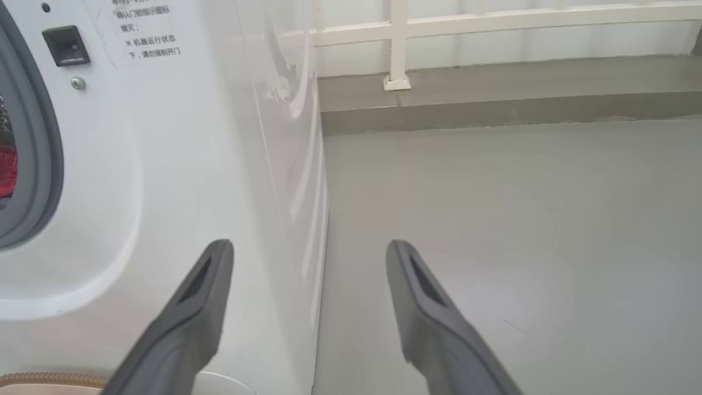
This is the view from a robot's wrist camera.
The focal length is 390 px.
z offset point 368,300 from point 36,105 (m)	0.40
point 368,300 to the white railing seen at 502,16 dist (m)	0.77
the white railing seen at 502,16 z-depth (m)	0.96
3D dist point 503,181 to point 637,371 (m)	0.40
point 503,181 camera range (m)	0.84
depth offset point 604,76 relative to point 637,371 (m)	0.51
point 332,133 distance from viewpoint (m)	1.02
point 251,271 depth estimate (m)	0.29
